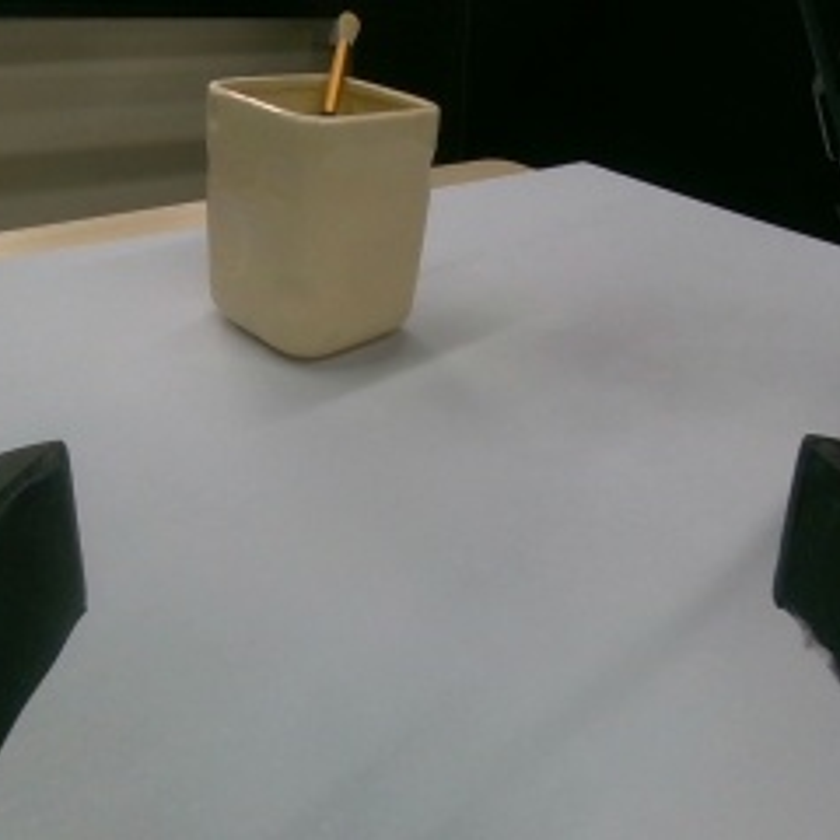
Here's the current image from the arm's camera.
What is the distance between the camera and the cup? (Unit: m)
0.306
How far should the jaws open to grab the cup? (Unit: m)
0.098
